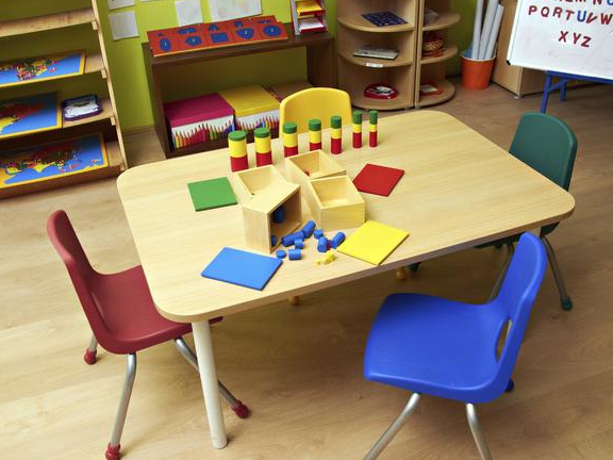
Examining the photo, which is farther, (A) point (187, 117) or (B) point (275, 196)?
(A) point (187, 117)

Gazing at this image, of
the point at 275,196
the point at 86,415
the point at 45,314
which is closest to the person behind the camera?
the point at 275,196

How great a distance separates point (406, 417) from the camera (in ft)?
6.01

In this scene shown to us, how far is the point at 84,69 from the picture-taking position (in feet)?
11.1

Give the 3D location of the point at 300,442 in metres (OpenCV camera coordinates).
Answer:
(-0.02, 0.69, 2.10)

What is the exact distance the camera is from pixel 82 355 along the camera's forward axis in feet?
8.10

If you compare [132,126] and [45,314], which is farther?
[132,126]

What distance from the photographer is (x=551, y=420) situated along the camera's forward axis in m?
2.14

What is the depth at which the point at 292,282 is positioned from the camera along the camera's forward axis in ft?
5.61

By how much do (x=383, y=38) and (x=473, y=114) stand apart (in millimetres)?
816

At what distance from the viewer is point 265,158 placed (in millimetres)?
2234

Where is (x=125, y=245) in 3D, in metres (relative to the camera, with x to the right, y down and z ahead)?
(-0.87, 0.07, 3.10)

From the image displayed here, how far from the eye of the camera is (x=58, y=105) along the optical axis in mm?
3640

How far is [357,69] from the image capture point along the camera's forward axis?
448 centimetres

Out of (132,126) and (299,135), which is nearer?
(299,135)

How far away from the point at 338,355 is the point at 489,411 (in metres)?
0.57

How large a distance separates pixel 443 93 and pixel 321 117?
2.02 metres

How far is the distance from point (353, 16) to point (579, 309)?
2492 millimetres

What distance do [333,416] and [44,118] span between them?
7.73 ft

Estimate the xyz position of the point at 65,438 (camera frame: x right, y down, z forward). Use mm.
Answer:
(-799, 689, 2147)

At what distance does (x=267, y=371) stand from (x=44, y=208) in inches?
69.7

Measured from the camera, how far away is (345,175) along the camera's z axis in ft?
6.73

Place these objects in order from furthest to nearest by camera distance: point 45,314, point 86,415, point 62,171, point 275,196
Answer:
1. point 62,171
2. point 45,314
3. point 86,415
4. point 275,196
